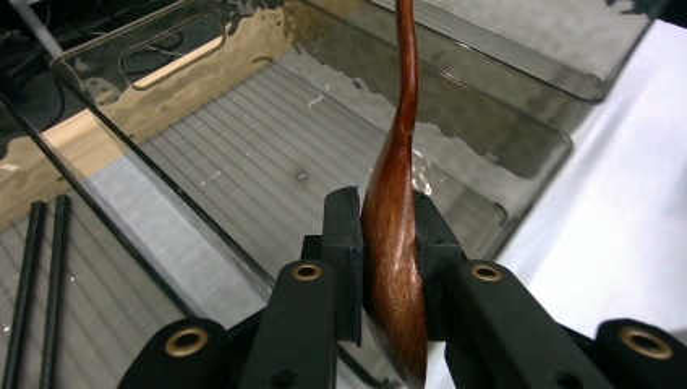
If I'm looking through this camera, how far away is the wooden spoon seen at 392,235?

8.1 centimetres.

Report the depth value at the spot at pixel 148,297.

20.5 centimetres.

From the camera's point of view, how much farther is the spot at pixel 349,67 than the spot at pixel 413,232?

17.7 centimetres.

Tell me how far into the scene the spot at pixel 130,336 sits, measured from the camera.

19.4 centimetres.

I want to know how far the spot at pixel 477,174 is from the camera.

23.9 centimetres.

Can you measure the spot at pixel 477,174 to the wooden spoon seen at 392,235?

17.9 centimetres.

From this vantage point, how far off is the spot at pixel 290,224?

23.3 centimetres.

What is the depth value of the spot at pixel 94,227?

22.8 centimetres.

